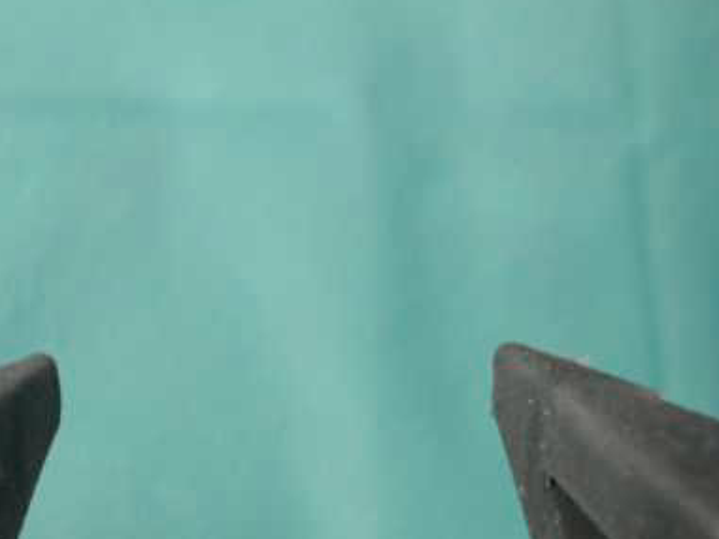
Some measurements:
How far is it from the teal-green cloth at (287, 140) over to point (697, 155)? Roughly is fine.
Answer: About 14 centimetres, straight-line.
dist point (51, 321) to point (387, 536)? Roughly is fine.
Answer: Somewhere around 13 centimetres.
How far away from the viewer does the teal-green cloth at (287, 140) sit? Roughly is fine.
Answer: 42 centimetres or so.
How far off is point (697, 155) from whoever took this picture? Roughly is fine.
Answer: 44 centimetres.
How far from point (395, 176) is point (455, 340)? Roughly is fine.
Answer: Best guess: 6 centimetres.
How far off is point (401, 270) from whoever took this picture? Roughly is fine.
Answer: I'd say 41 centimetres.
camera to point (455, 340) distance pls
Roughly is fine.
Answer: It's 41 centimetres away.
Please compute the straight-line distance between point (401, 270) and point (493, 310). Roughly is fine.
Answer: The distance is about 3 centimetres.
